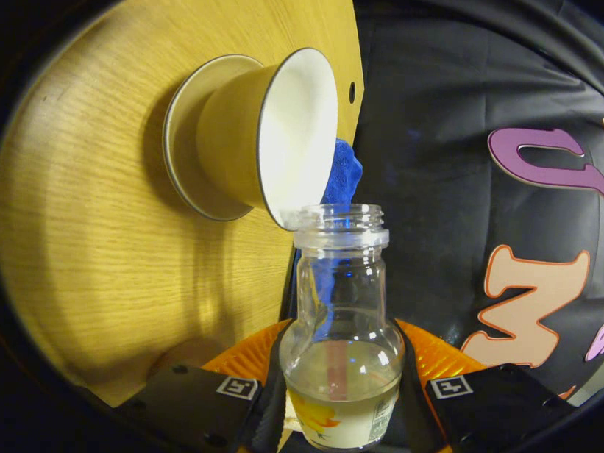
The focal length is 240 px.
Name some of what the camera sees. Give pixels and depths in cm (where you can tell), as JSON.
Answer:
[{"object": "teacup", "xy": [257, 134]}, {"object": "blue towel", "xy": [342, 171], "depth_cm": 37.7}, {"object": "glass water bottle", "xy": [342, 359]}]

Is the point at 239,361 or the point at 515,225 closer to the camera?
the point at 239,361

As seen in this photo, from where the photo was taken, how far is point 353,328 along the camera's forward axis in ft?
0.298

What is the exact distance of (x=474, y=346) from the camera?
344mm

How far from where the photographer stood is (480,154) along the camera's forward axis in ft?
1.327

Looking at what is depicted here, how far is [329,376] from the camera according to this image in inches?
3.14

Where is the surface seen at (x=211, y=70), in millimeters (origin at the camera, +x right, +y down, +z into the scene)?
(-57, -96, 97)

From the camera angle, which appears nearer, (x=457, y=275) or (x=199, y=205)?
(x=199, y=205)

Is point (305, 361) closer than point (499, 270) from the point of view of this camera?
Yes

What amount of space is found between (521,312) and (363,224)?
0.530 m

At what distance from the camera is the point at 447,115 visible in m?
0.455

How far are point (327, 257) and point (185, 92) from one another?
113 mm

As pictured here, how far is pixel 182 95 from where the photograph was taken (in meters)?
0.087

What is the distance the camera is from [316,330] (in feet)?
0.311

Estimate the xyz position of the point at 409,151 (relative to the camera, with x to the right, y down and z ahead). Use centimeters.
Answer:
(24.9, -20.2, 48.6)

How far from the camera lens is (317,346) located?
9.0 cm

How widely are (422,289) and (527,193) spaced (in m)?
0.356

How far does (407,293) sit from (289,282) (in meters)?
0.279
